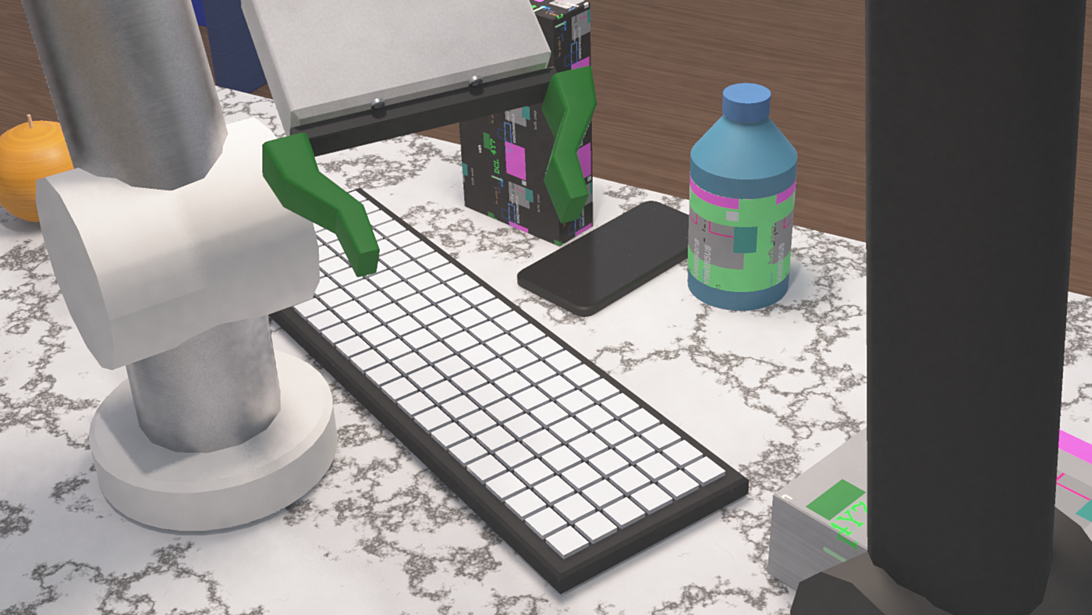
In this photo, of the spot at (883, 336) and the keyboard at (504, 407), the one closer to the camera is the spot at (883, 336).
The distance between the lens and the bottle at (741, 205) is 93.5 centimeters.
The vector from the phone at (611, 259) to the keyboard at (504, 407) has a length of 19.3 centimeters.
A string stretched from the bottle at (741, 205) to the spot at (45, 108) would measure 242.3 centimeters.
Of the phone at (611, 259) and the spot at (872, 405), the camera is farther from the phone at (611, 259).
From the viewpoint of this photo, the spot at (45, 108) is 303.4 centimeters away.
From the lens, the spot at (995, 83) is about 42.5 centimeters away.
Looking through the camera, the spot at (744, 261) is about 95.7 centimeters away.
